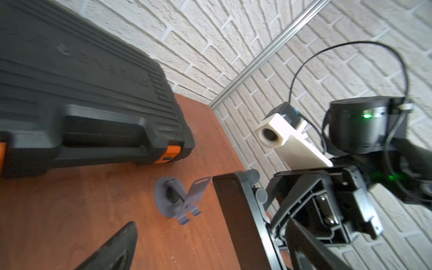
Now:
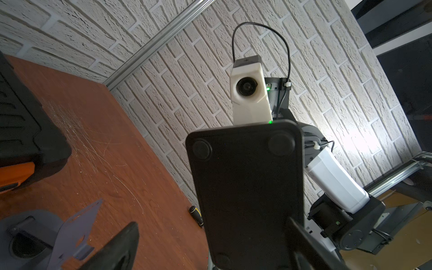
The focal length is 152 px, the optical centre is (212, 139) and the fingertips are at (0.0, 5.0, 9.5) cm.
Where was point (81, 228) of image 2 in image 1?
[198, 192]
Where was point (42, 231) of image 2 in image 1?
[179, 188]
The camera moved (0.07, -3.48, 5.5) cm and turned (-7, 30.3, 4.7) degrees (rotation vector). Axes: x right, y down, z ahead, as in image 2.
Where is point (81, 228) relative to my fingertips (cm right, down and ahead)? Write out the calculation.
Same point in image 1: (198, 192)
Lens distortion: small
Without the rotation = (198, 192) rotated by (7, -30.3, -4.7) degrees = (111, 185)
Disparity in y = 185 - 228 = -43 px
Pixels from centre = 185 - 139 = 46 px
Depth = (focal length × move down - pixels from centre × move ahead) / disparity = (152 × (-3.48) - 46 × 5.5) / (-43) = (-528.96 - 253) / (-43) = -781.96 / (-43) = 18.2 cm
Right of the camera ≈ -15.8 cm
Down from the camera ≈ 10.1 cm
From the fingertips = (right, down, depth) - fingertips = (-15.8, 10.1, 18.2) - (0.0, 5.0, 9.5) = (-15.8, 5.1, 8.7) cm
Between the fingers? no
